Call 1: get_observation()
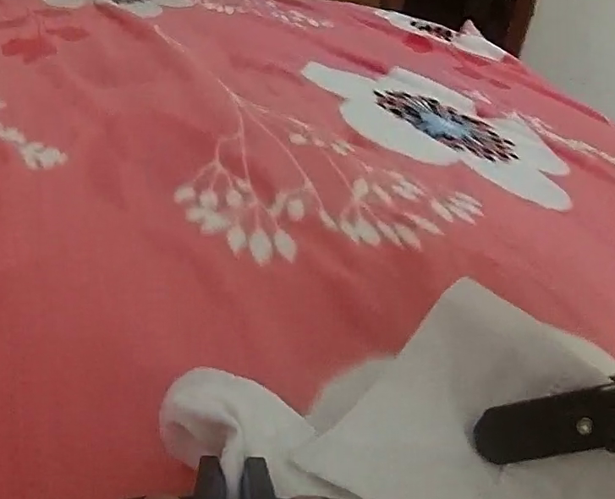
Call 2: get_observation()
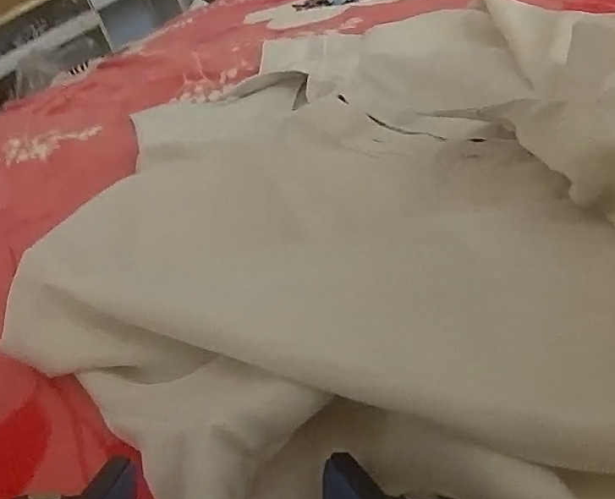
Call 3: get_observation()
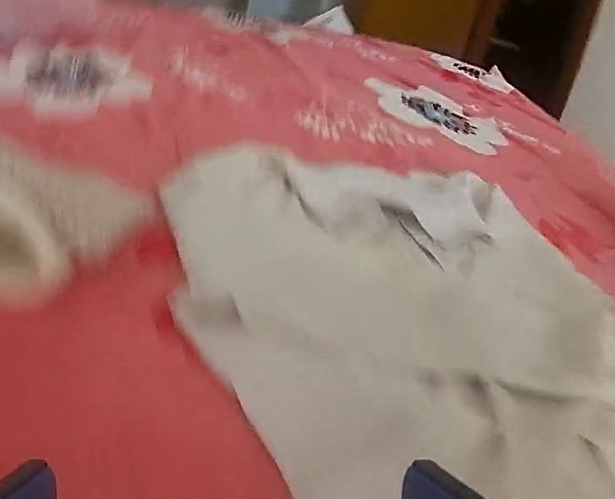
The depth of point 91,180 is 52.2 centimeters.
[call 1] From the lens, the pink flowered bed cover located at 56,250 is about 25.8 centimeters away.
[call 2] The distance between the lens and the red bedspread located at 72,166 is 47.3 centimeters.
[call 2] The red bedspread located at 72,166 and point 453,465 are 42.1 centimeters apart.
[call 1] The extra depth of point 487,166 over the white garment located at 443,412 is 26.7 centimeters.
